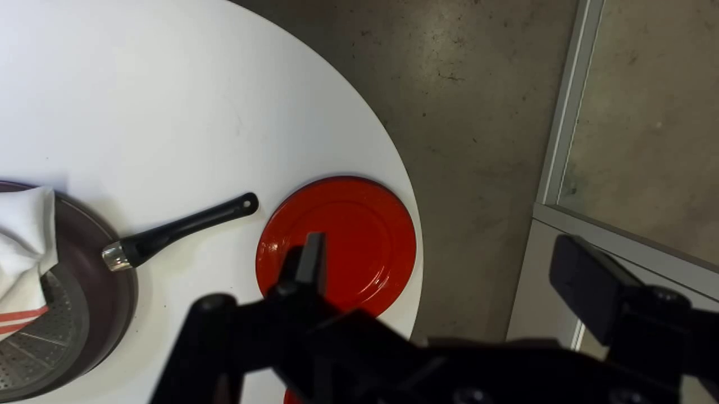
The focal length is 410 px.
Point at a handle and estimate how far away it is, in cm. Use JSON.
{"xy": [143, 244], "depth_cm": 53.1}
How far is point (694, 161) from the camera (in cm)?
195.4
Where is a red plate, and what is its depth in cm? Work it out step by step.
Position in the image: (345, 206)
Endpoints: (265, 227), (414, 256)
Size in the image = √((414 − 265)² + (256 − 227)²) = 152 px
True size ≈ 21.4 cm
Depth = focal length × true size / size in the image = 410 × 21.4 / 152 = 57.7 cm
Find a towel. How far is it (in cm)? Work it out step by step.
Position in the image: (28, 250)
Endpoints: (28, 189), (28, 323)
Size in the image = 323 − 189 = 134 px
True size ≈ 15.0 cm
Depth = focal length × true size / size in the image = 410 × 15.0 / 134 = 45.9 cm
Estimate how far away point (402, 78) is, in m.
1.30
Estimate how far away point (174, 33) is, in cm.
52.4
